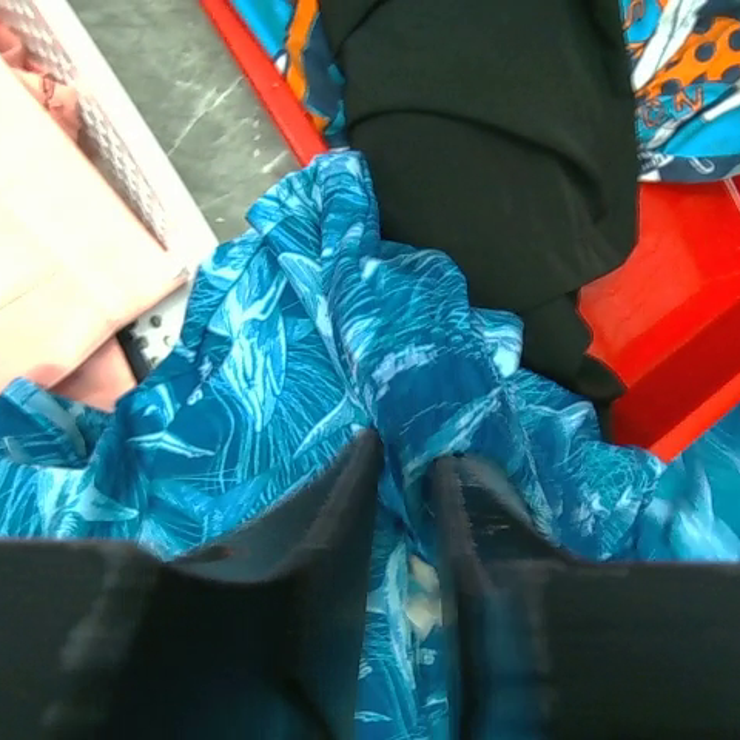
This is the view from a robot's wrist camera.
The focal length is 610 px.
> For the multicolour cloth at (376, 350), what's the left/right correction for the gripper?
left 0.009 metres
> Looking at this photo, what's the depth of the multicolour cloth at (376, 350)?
approximately 0.164 metres
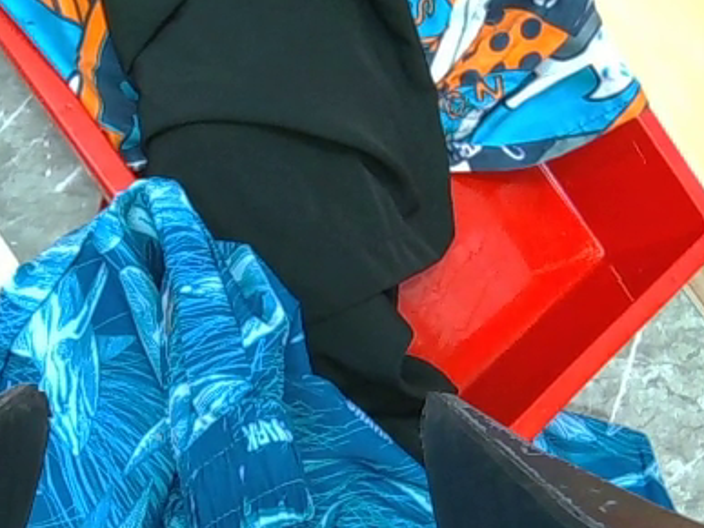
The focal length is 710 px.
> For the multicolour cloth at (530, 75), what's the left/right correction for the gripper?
right 0.160 metres
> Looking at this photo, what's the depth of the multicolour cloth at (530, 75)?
approximately 0.420 metres
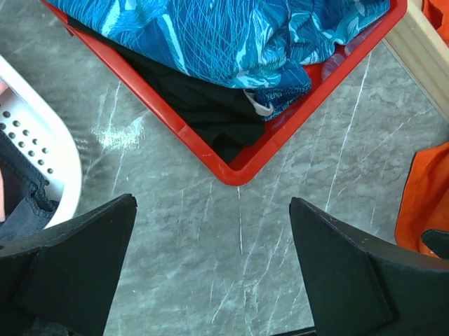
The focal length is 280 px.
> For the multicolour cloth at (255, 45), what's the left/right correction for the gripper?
right 0.028 metres
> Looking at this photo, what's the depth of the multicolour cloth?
approximately 0.210 metres
